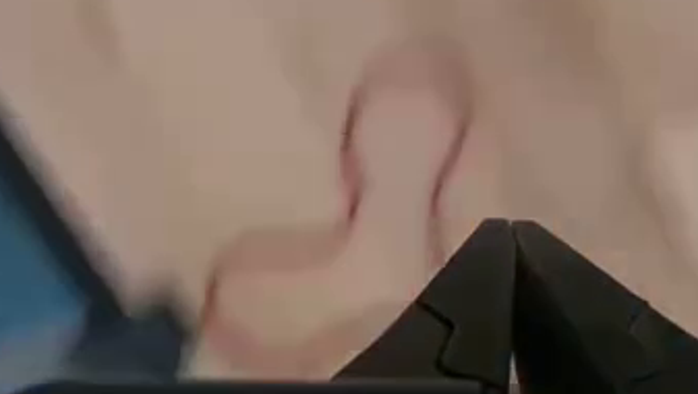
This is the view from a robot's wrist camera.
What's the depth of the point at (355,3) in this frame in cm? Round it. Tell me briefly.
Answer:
Somewhere near 21 centimetres.
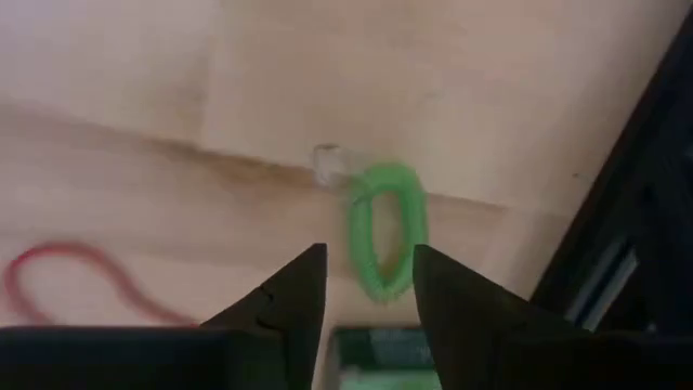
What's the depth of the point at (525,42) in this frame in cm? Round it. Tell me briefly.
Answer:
Somewhere near 12 centimetres.
